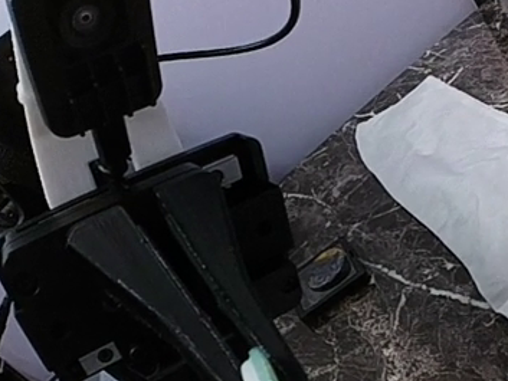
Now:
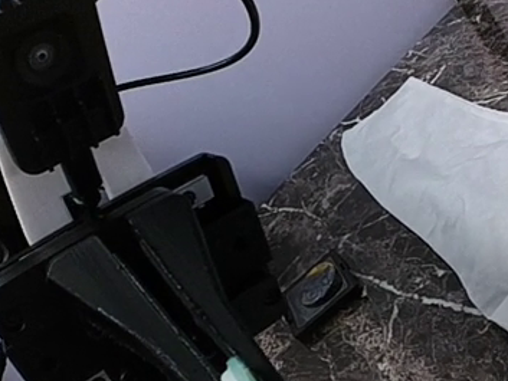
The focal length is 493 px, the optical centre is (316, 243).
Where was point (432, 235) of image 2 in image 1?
[443, 229]
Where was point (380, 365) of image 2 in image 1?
[385, 351]
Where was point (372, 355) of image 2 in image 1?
[377, 341]
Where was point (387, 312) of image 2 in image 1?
[395, 300]
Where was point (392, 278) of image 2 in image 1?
[400, 268]
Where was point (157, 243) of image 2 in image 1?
moved
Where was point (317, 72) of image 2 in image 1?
[335, 64]
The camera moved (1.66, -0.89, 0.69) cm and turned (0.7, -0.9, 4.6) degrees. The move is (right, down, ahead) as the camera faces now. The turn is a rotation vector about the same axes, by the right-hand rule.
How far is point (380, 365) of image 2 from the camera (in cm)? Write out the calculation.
Match in image 1: (385, 351)
Lens distortion: small
With the camera's turn undone = (385, 351) rotated by (-0.7, 0.9, -4.6) degrees = (402, 351)
Shift in x = 402 − 380 = 22 px
Pixels from centre = 402 − 316 = 86 px
Depth = (focal length × move right − pixels from centre × move ahead) / shift = (493 × 1.66 − 86 × 0.69) / 22 = (818.38 − 59.34) / 22 = 759.04 / 22 = 34.5 cm
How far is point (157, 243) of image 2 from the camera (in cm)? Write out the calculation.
Match in image 1: it moved, so can't triangulate
Depth by eye ≈ 13.2 cm
